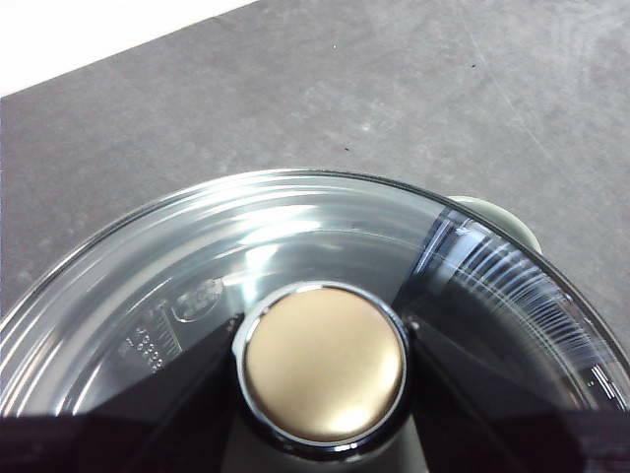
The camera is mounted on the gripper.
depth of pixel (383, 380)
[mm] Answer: 99
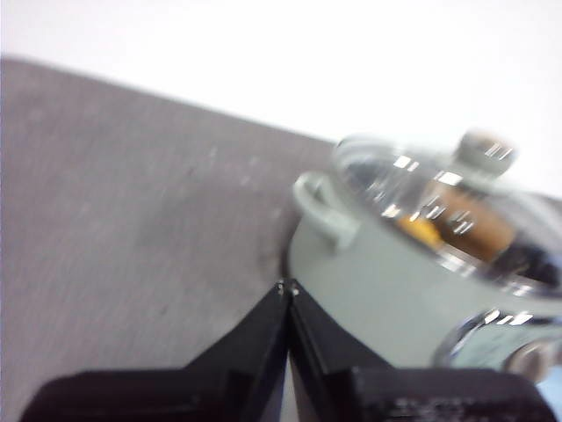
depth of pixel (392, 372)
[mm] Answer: 57
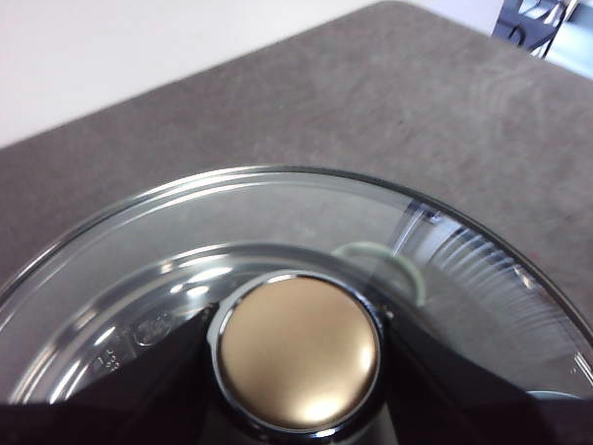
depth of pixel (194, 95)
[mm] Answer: 649
